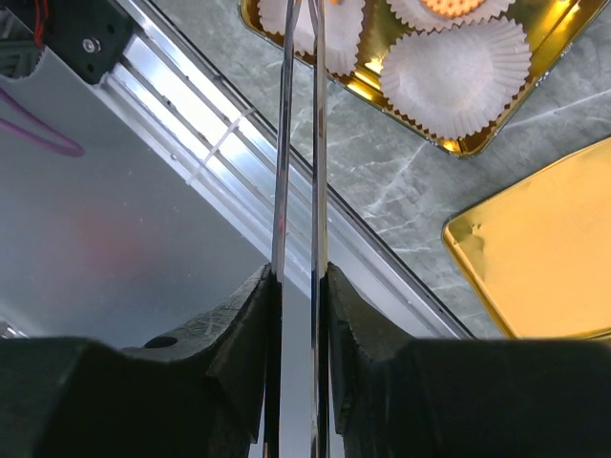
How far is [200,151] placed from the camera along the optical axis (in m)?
0.330

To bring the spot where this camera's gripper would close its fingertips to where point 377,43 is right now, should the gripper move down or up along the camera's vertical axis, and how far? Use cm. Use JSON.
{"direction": "up", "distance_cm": 13.4}

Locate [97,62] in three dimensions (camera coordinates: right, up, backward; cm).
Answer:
(-17.7, 13.6, -30.6)

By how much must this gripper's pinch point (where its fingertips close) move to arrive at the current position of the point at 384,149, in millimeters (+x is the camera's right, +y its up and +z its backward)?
(61, 79, -142)

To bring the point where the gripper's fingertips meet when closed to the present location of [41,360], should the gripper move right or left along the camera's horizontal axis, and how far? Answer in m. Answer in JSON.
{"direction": "left", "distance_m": 0.019}

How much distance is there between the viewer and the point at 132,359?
42 millimetres

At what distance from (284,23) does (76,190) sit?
28.2cm

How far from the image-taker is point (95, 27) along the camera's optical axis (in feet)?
0.958

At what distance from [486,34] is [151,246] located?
353 mm

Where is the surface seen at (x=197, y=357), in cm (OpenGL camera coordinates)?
(-1.9, -2.1, -6.1)

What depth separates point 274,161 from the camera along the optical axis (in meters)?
0.318

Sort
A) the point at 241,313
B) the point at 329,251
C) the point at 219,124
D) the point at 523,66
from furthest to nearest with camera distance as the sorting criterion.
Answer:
the point at 329,251 > the point at 219,124 > the point at 523,66 > the point at 241,313

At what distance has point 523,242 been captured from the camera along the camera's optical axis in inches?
11.71

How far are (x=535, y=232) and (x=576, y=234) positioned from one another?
1.13 inches

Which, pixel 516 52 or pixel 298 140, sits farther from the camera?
pixel 298 140

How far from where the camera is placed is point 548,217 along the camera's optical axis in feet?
0.930

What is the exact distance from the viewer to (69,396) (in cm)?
3.3

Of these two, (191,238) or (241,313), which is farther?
(191,238)

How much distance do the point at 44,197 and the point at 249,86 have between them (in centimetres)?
27.4

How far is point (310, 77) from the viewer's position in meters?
0.279

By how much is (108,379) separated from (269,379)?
0.306 ft

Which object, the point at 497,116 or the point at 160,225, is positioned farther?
the point at 160,225

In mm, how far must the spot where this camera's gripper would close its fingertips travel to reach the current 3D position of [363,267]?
206

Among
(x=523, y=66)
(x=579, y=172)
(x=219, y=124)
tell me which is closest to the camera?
(x=523, y=66)

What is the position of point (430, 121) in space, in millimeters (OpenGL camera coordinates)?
(80, 72, -255)

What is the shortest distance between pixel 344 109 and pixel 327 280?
0.190m

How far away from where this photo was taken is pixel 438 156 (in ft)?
0.931
